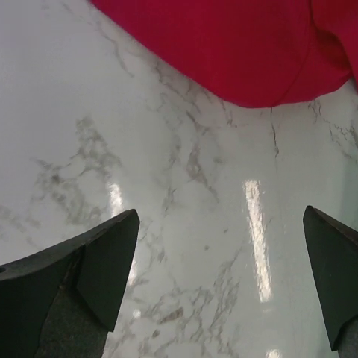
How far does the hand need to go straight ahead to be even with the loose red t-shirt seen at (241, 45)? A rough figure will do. Approx. 0.13 m.
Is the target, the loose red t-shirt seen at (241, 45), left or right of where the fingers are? Looks like right.
